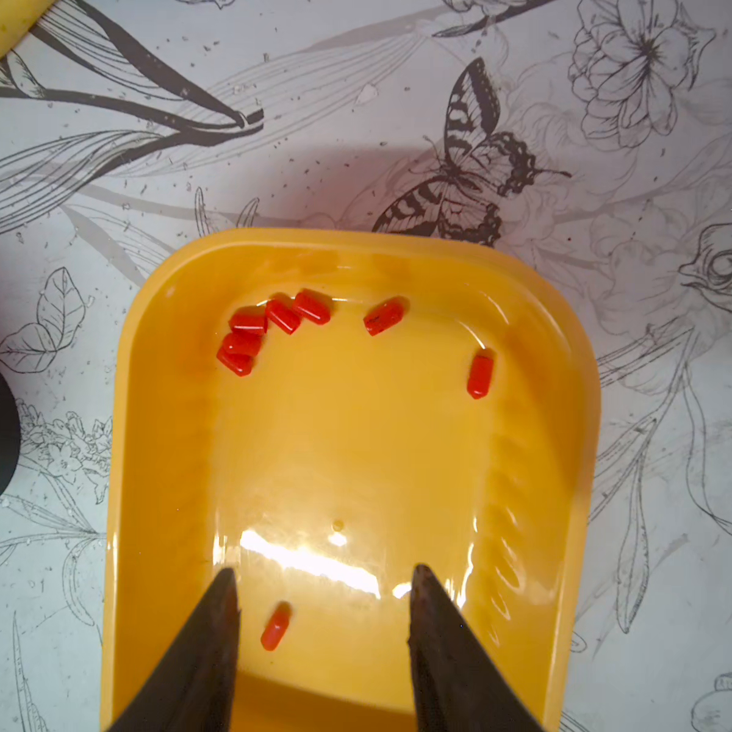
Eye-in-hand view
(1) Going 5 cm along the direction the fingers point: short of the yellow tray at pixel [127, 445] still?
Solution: yes
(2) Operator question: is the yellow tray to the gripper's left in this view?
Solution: yes
